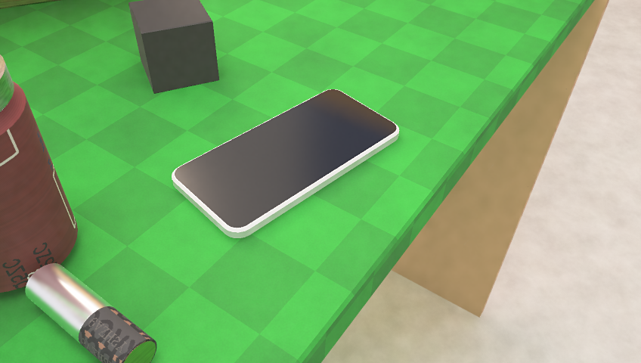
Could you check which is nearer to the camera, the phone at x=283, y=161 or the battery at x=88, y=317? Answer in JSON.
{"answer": "battery"}
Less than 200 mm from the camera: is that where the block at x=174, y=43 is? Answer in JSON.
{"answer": false}
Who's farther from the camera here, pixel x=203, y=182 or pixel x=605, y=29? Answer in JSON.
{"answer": "pixel x=605, y=29"}
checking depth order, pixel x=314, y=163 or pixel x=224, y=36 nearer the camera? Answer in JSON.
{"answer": "pixel x=314, y=163"}
